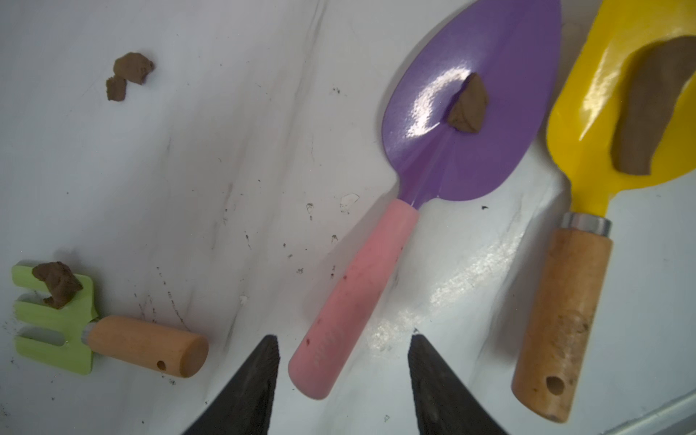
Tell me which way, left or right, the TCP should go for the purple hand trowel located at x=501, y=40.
right

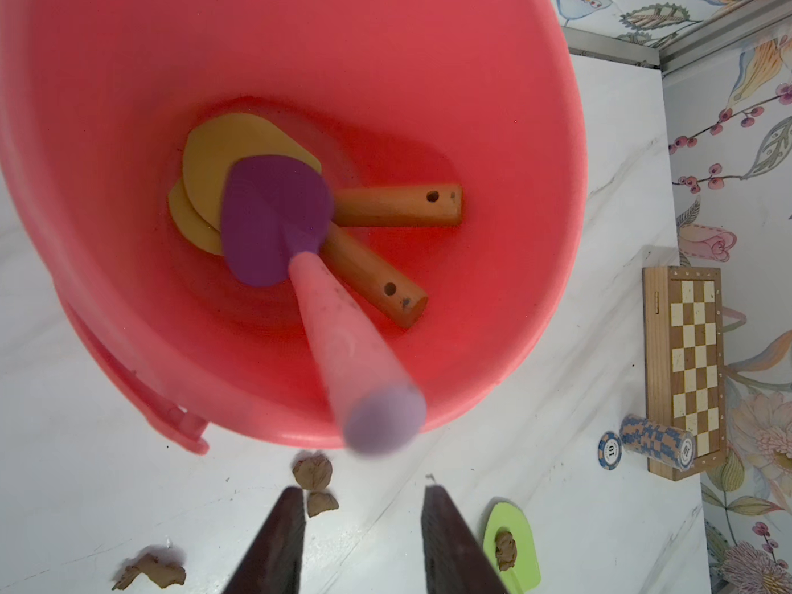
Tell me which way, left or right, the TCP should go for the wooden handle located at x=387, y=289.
right

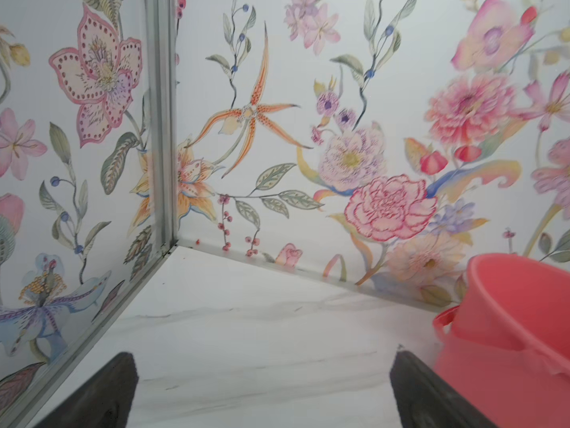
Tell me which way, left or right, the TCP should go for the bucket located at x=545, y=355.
right

